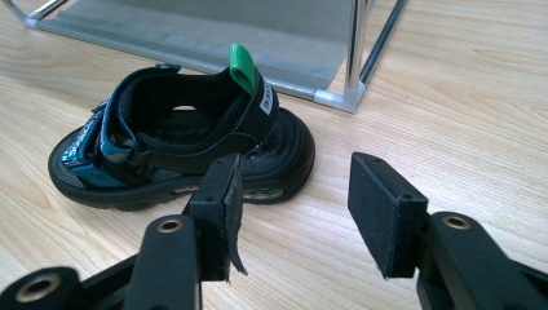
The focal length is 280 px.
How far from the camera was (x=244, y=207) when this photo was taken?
200mm

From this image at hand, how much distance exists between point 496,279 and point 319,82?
0.22 meters

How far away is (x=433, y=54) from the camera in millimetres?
251

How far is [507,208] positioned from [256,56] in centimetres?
23.9

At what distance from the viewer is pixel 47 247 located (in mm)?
208

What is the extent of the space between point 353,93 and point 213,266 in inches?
6.97

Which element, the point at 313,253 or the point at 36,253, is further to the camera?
the point at 36,253

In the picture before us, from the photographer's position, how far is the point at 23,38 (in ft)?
1.28

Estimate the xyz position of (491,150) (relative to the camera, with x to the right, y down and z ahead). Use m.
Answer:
(0.152, -0.003, 0.194)

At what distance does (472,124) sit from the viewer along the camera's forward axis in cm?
20.7

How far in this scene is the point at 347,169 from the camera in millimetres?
204

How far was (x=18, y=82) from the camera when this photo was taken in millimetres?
333

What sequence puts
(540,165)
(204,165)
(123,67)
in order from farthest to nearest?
(123,67)
(540,165)
(204,165)

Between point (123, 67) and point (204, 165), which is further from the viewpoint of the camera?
point (123, 67)

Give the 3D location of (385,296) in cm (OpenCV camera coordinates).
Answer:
(6.3, 8.0, 15.7)

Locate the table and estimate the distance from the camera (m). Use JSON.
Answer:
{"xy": [334, 231], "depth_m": 0.181}

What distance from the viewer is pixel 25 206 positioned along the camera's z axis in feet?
0.76

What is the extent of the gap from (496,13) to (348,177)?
23.0 cm
